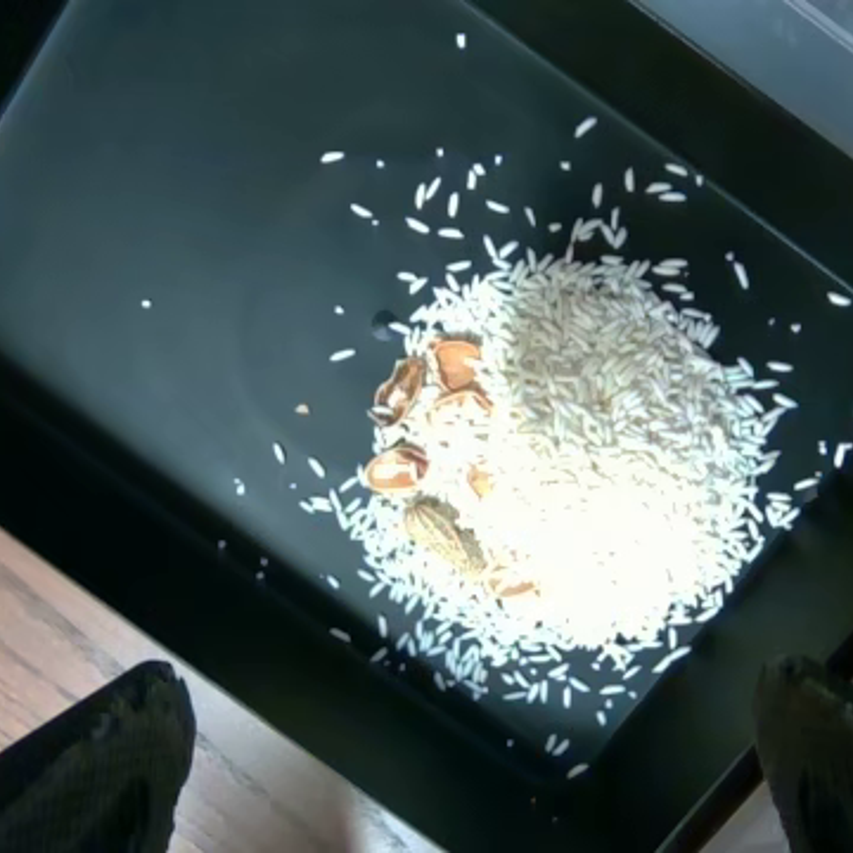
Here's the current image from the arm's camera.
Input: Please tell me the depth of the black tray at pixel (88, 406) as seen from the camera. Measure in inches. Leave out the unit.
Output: 8.9
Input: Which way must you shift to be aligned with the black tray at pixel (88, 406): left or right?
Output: left
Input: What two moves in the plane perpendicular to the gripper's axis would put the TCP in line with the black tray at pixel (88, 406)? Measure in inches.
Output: 4.3 left, then 0.8 down
